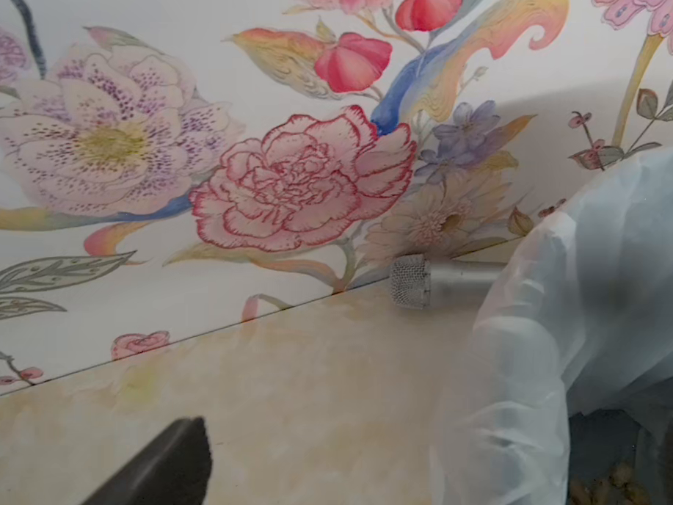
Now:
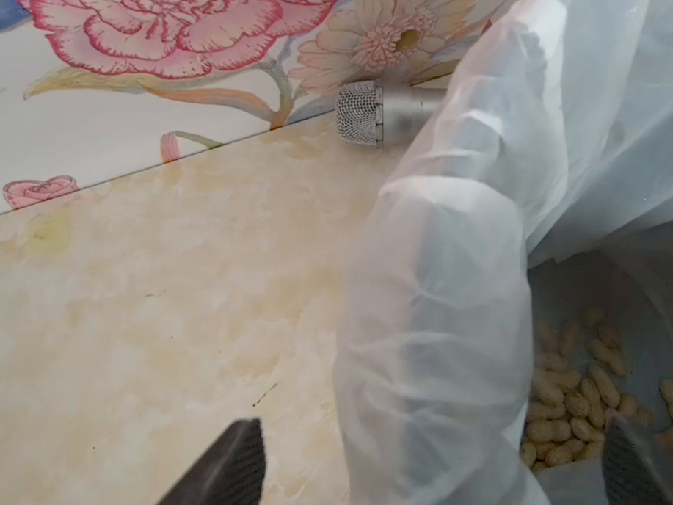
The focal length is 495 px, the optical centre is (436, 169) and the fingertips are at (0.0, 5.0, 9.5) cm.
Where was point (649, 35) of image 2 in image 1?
[631, 232]
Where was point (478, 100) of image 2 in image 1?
[529, 274]
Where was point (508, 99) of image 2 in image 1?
[546, 274]
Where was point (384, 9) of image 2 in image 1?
[435, 200]
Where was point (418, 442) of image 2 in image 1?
[509, 464]
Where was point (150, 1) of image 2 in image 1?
[272, 197]
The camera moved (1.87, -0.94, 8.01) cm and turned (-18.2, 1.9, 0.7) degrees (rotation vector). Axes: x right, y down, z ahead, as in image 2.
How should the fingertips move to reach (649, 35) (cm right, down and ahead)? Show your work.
Same point in image 1: (631, 232)
Lens distortion: small, but non-square pixels can throw off triangulation
Estimated depth ≈ 15.2 cm
Right of the camera ≈ 6.6 cm
Down from the camera ≈ -3.8 cm
Offset = (right, down, depth) − fingertips = (6.6, -3.8, 15.2) − (0.0, 5.0, 9.5) = (6.6, -8.8, 5.7) cm
Between the fingers? no
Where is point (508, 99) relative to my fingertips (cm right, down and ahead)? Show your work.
Same point in image 1: (546, 274)
Lens distortion: small
With the camera's turn undone = (546, 274) rotated by (18.2, -1.9, -0.7) degrees = (527, 114)
Shift in x = 527 − 508 = 19 px
Pixels from centre = 527 − 436 = 91 px
Depth = (focal length × move right − pixels from centre × move ahead) ÷ shift = (495 × 1.87 − 91 × 8.01) ÷ 19 = (925.65 − 728.91) ÷ 19 = 196.74 ÷ 19 = 10.4 cm
Right of the camera = (x − centre x) × depth ÷ focal length = (508 − 436) × 10.4 ÷ 495 = 1.5 cm
Down from the camera = (y − centre y) × depth ÷ focal length = (99 − 169) × 10.4 ÷ 495 = -1.5 cm
Offset = (right, down, depth) − fingertips = (1.5, -1.5, 10.4) − (0.0, 5.0, 9.5) = (1.5, -6.5, 0.9) cm
Between the fingers? no
